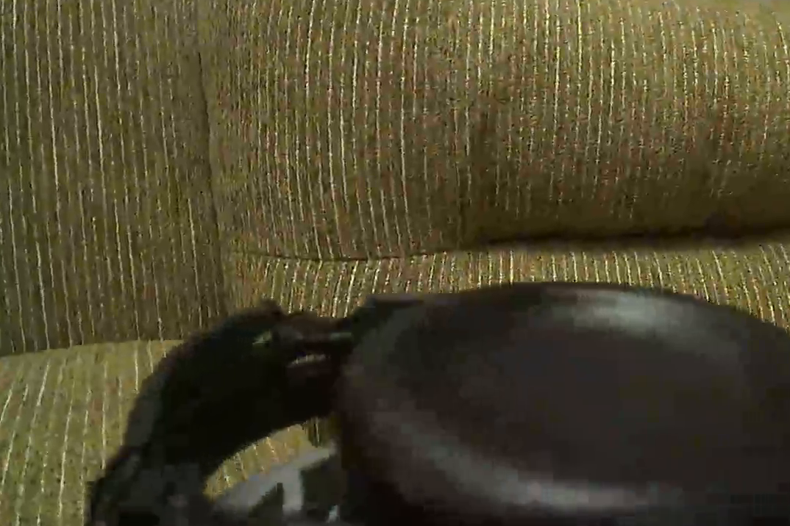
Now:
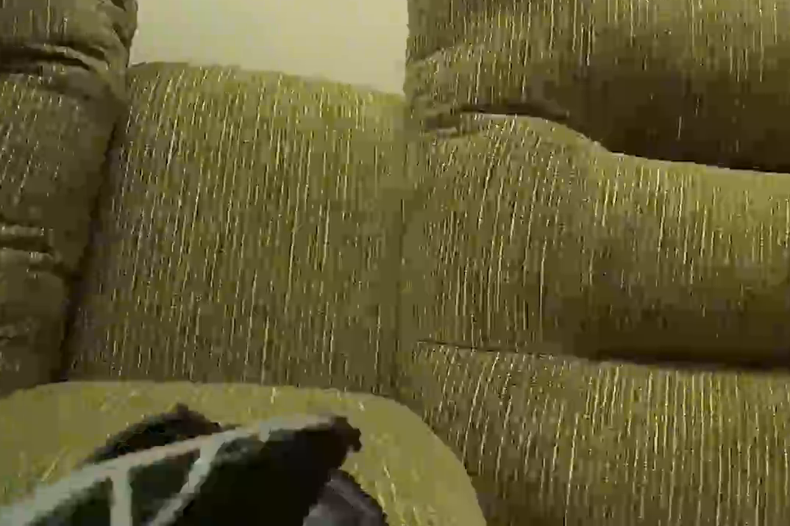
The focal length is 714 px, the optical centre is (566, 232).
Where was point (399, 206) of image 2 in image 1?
[194, 68]
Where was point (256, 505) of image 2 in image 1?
on the gripper
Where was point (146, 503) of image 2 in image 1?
on the gripper
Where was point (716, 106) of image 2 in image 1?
out of view
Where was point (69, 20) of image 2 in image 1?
out of view
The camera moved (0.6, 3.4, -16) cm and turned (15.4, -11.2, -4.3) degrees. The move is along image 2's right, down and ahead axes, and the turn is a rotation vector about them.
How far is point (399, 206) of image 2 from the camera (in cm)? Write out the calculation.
Match in image 1: (194, 68)
Lens distortion: too large to triangulate
Estimated depth ~ 76.5 cm
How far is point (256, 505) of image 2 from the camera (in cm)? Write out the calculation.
Match in image 1: it moves with the camera, so can't triangulate
Estimated depth ~ 8.8 cm
